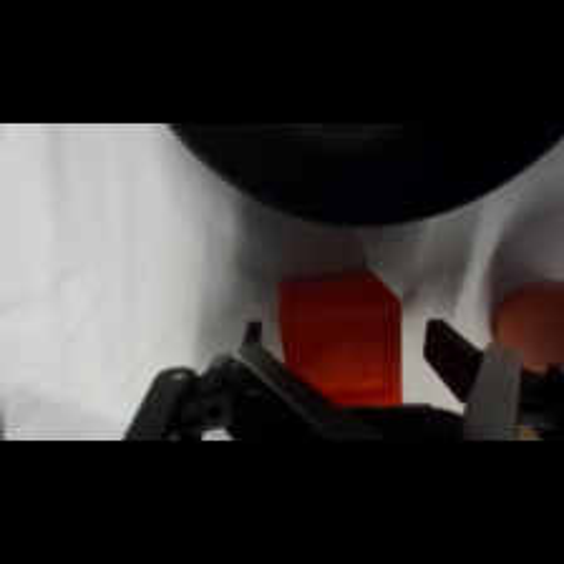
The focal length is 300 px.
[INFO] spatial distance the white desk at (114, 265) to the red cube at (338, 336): 5 in
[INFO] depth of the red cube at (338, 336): 6 in
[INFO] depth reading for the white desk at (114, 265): 7 in
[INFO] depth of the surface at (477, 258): 7 in
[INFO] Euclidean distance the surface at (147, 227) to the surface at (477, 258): 8 in
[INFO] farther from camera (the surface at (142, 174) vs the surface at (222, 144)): The surface at (142, 174)
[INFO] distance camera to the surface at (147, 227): 7 in
